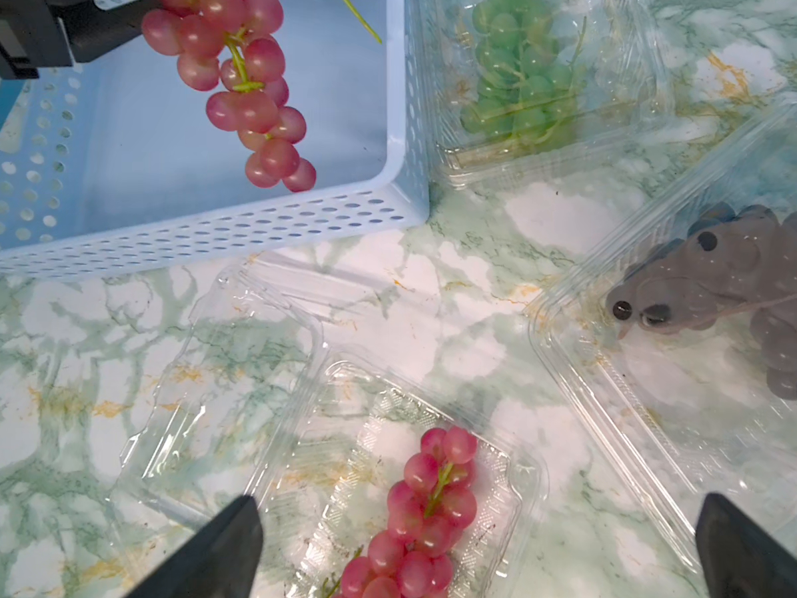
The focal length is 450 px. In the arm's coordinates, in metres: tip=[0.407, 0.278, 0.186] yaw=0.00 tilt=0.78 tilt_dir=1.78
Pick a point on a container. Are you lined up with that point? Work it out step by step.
Container: at (684, 414)
Going straight down, the gripper lands at: (529, 454)
Offset right in the image ~ 0.084 m
Offset up in the image ~ 0.022 m
Image right, in the arm's axes = (cos(yaw), sin(yaw)) = (cos(0.00), sin(0.00)) = (1.000, 0.000)
Image up, in the arm's axes = (-sin(yaw), cos(yaw)) = (0.000, 1.000)
Move = offset right * image right + offset up * image up = 0.084 * (1.000, 0.000) + 0.022 * (0.000, 1.000) = (0.084, 0.022) m
New position = tip + move = (0.407, 0.278) + (0.084, 0.022) = (0.491, 0.300) m
Distance to move = sqrt(0.084**2 + 0.022**2) = 0.087 m
Lined up (within 0.02 m)? 0.087 >= 0.02, so no
